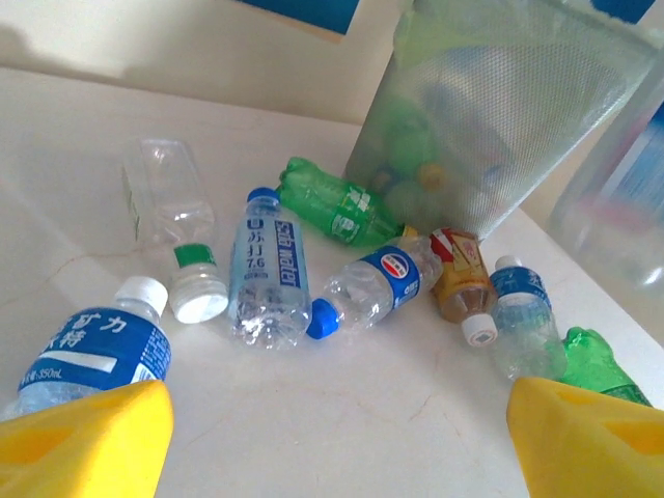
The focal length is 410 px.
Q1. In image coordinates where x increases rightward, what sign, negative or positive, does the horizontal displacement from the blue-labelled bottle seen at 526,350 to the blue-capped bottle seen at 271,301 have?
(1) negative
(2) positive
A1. 1

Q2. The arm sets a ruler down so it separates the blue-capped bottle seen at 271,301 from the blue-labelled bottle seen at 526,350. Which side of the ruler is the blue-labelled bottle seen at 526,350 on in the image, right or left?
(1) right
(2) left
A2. 1

